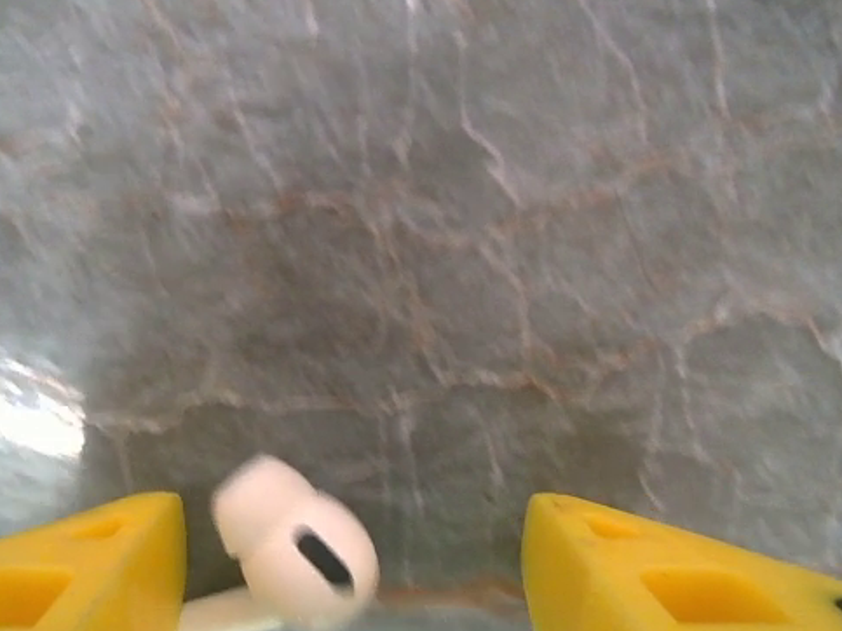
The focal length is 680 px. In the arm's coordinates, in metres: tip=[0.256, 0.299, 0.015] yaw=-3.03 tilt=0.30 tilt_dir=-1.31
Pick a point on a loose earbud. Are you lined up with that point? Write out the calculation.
Loose earbud: pixel (291, 548)
Where the gripper would land: (356, 524)
Error right in the picture ~ -0.008 m
Error up in the picture ~ 0.002 m
Picture right, in the arm's axes = (cos(yaw), sin(yaw)) = (cos(-3.03), sin(-3.03)) = (-0.994, -0.111)
Picture up, in the arm's axes = (-sin(yaw), cos(yaw)) = (0.111, -0.994)
Move = error right * picture right + error up * picture up = -0.008 * (-0.994, -0.111) + 0.002 * (0.111, -0.994) = (0.008, -0.001) m
Target = tip + move = (0.256, 0.299) + (0.008, -0.001) = (0.264, 0.298) m
Distance to move = sqrt(0.008**2 + (-0.001)**2) = 0.008 m
Lined up (within 0.02 m)? 0.008 < 0.02, so yes
